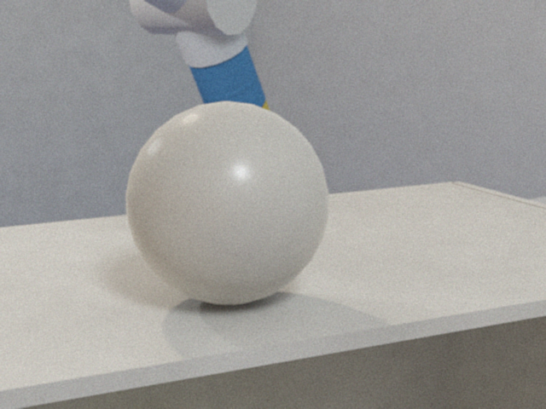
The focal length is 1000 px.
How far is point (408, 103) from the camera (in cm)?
333.5
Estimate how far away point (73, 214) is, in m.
3.670
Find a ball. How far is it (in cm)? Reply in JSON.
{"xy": [227, 203], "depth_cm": 29.6}
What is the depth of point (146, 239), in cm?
31.0
